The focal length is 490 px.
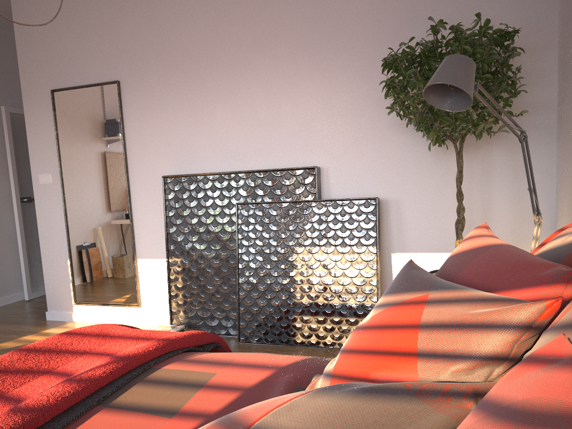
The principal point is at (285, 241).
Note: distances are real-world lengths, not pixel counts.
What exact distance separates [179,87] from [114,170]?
0.88 meters

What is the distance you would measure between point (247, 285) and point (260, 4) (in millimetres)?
1995

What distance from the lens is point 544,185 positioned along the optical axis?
10.1 feet

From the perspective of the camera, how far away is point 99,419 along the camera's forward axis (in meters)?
1.36

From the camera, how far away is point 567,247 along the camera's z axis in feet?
4.45

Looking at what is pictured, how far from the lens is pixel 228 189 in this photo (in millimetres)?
3676

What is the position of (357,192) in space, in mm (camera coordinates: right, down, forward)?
(501, -344, 3453)

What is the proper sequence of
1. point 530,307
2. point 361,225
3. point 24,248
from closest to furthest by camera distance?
point 530,307 → point 361,225 → point 24,248

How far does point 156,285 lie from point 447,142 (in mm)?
2520

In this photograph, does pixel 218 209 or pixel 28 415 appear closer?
pixel 28 415

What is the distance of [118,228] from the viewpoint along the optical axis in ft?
13.6

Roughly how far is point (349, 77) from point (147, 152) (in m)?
1.70

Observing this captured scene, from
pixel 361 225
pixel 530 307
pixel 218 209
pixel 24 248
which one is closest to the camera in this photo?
pixel 530 307

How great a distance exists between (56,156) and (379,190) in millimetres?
2788

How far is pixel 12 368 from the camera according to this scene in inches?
62.1

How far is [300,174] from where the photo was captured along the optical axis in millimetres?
3484

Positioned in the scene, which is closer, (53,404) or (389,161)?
(53,404)

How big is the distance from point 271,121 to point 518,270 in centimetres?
265

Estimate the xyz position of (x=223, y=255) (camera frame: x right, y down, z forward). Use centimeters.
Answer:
(-47, 10, 374)

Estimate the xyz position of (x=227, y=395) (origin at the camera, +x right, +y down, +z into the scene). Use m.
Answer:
(-0.17, 0.46, 1.47)

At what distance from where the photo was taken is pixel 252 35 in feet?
11.6

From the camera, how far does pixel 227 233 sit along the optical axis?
3.71 meters

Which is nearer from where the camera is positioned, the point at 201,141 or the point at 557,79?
the point at 557,79
